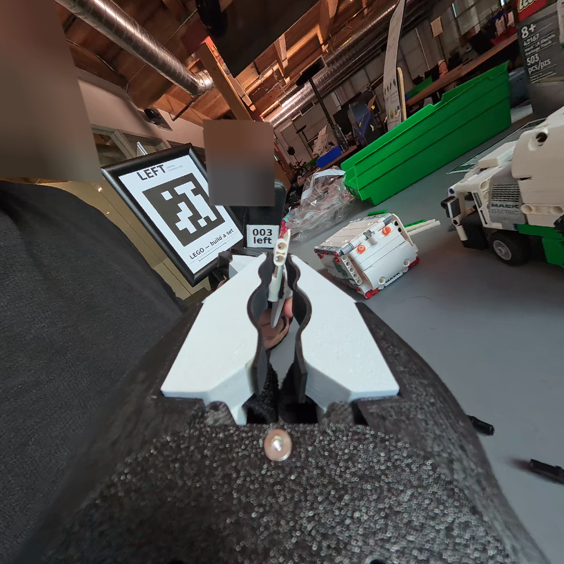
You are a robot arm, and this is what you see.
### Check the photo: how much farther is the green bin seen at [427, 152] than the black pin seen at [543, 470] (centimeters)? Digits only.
36.4

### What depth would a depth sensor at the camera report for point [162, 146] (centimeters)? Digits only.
367.4

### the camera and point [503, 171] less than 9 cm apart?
no

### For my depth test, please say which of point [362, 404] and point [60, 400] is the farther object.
point [60, 400]

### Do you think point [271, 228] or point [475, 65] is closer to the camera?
point [271, 228]

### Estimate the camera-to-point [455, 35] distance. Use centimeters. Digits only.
463.3

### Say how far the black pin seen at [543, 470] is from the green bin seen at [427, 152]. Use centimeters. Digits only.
52.0

